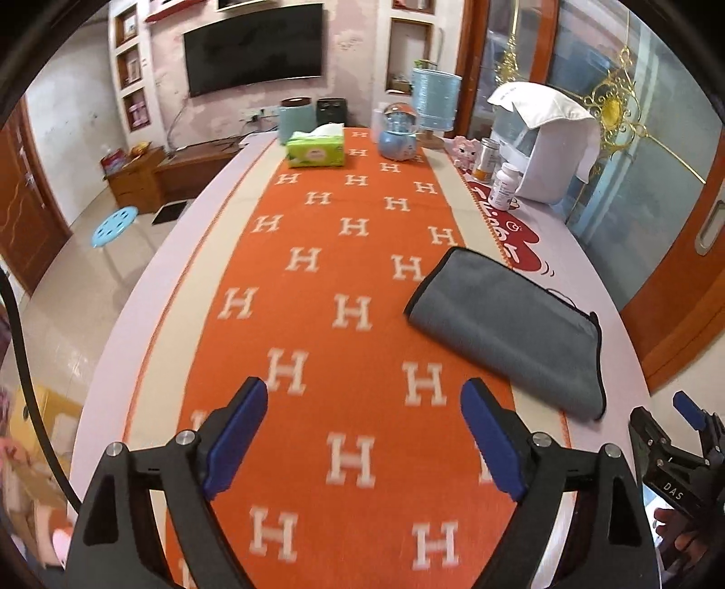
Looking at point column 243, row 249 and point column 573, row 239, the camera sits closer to point column 243, row 249.
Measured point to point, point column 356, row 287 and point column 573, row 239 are 2 ft apart.
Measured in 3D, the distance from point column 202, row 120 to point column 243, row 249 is 7 ft.
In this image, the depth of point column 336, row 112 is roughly 5 ft.
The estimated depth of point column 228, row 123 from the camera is 6 ft.
